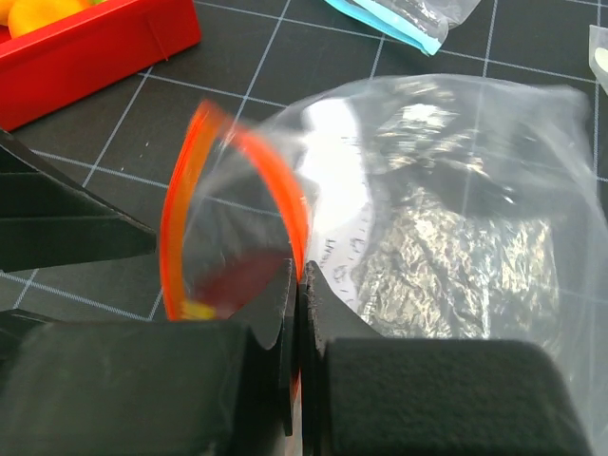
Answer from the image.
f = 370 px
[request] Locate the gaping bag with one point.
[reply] <446, 218>
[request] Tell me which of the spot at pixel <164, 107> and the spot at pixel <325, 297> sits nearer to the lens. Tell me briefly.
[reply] The spot at pixel <325, 297>, by the look of it.
